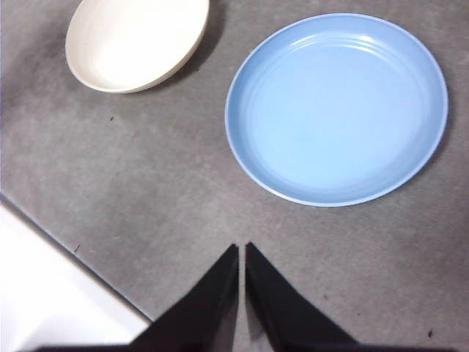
The blue plate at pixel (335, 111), left or right of the fingertips, and how much? I need it in inches.
=> 3.7 right
How much farther forward along the gripper's axis is the blue plate than the fingertips? I need it in inches.
=> 8.8
What up/down adjustment of the end effector, in its own frame, centers it on the blue plate? I need it in inches.
=> 0.5 up
